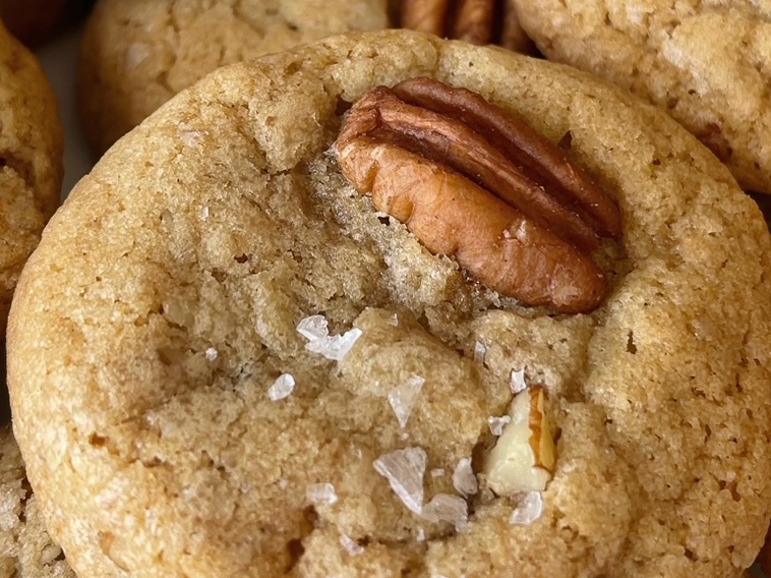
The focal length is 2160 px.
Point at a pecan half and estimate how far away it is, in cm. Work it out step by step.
Location: (482, 190)
Opposite edges: (353, 104), (608, 289)
Apparent size = sqrt((608 - 353)^2 + (289 - 104)^2) = 315 px
Physical size ≈ 2.9 cm
Distance from the camera = focal length * physical size / apparent size = 2160 * 2.9 / 315 = 19.9 cm
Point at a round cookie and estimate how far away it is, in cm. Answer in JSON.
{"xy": [405, 397], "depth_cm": 18.7}
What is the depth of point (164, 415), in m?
0.185
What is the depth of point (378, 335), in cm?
19.1
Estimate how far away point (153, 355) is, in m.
0.188
